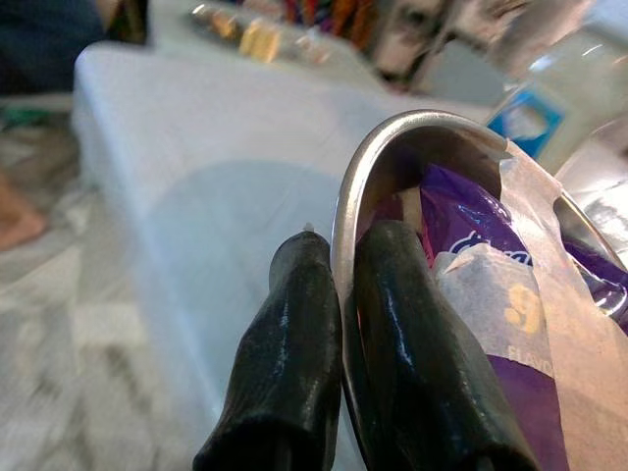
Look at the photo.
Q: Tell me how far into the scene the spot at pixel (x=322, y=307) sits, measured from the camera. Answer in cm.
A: 6.7
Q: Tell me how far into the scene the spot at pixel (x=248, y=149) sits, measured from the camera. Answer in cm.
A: 21.3
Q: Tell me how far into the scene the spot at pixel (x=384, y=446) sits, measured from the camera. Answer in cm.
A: 6.3
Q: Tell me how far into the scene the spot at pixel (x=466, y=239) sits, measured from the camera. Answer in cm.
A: 13.1
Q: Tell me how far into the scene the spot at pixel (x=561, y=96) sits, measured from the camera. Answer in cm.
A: 19.5
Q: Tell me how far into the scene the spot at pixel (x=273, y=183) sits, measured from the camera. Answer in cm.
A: 19.9
